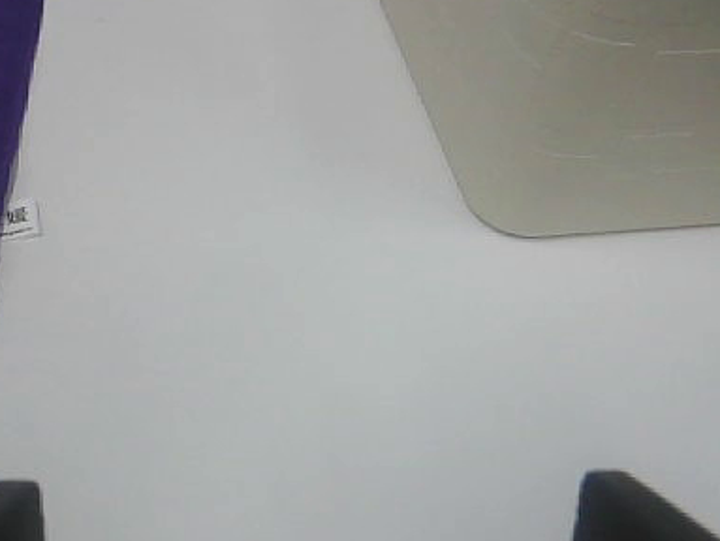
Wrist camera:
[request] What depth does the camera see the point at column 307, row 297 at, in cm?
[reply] About 45.2 centimetres.
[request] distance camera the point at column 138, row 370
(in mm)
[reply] Estimated at 412 millimetres.
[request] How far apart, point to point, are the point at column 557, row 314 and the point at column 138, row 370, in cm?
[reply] Just about 20.5 centimetres.
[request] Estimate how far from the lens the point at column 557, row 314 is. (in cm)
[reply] Approximately 46.9 centimetres.
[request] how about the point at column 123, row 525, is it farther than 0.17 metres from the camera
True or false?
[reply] true
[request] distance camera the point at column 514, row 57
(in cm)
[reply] It's about 41.3 centimetres away.
